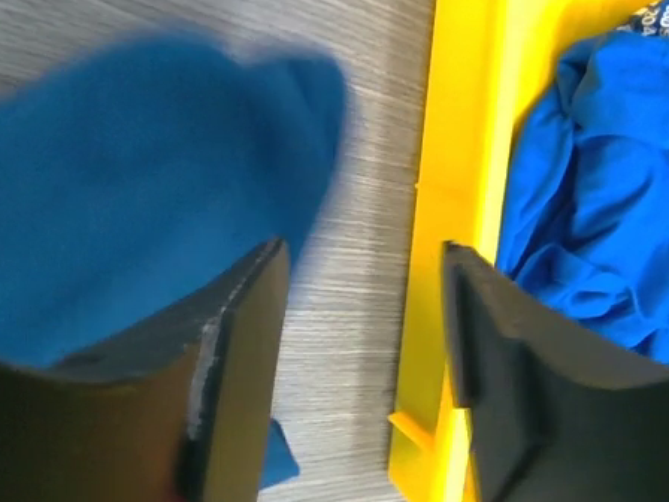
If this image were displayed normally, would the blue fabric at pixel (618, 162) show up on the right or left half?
right

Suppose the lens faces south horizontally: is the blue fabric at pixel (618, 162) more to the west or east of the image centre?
west

